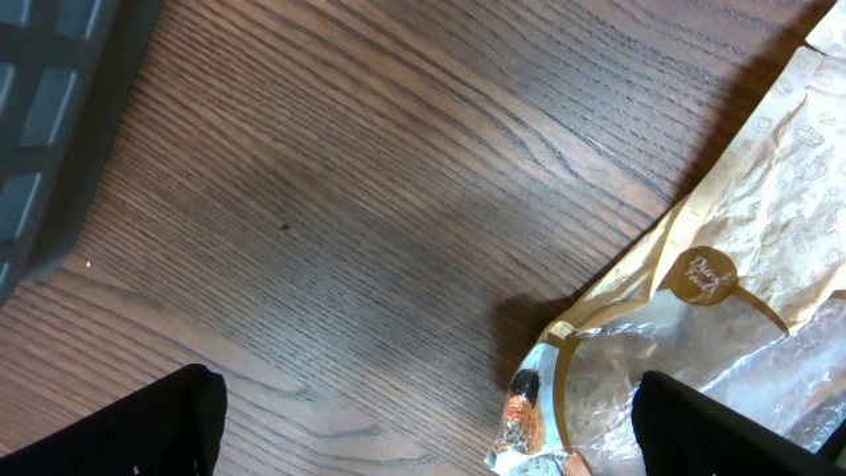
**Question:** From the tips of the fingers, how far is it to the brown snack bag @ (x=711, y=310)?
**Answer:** about 12.7 centimeters

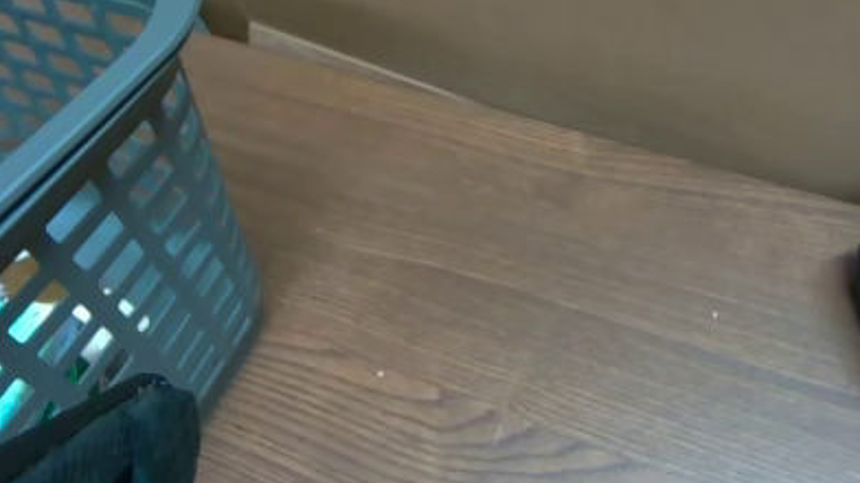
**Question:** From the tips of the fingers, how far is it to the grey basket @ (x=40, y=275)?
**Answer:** about 27.5 centimeters

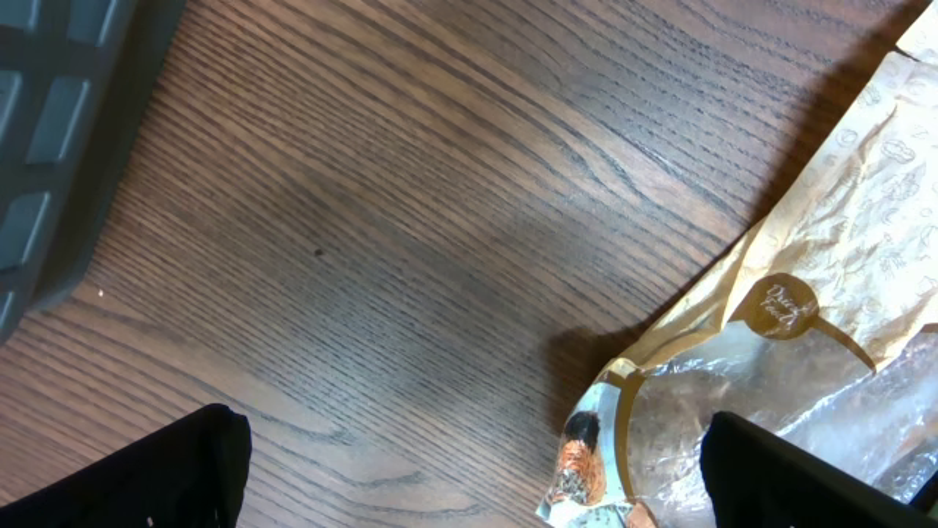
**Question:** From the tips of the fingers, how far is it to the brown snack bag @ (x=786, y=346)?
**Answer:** about 12.6 centimeters

